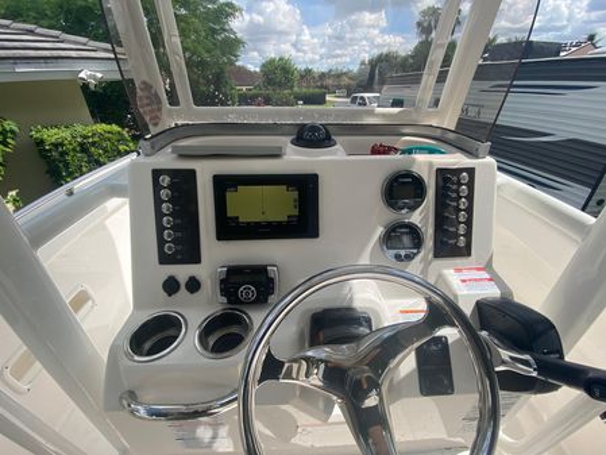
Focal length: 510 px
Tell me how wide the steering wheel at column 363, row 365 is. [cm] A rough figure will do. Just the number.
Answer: 38
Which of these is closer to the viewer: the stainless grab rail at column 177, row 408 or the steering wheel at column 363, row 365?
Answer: steering wheel
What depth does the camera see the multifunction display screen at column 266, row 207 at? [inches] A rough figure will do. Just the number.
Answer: 48
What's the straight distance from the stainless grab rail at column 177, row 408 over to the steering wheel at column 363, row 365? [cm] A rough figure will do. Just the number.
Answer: 45
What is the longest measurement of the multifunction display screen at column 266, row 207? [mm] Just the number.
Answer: 244
